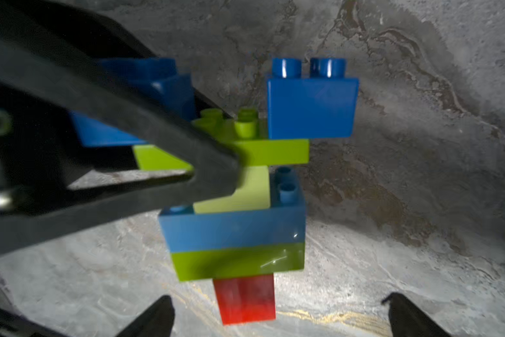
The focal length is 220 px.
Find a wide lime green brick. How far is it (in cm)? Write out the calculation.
Pixel: (271, 258)
Edges: (175, 268), (304, 257)
Span in pixels = sqrt((304 - 175)^2 + (268 - 257)^2) = 129 px
Real span ≈ 6.2 cm
Distance from the camera = focal length * real span / span in pixels = 220 * 6.2 / 129 = 10.6 cm
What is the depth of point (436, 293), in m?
0.17
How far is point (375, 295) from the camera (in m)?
0.18
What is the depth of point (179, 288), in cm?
20.6
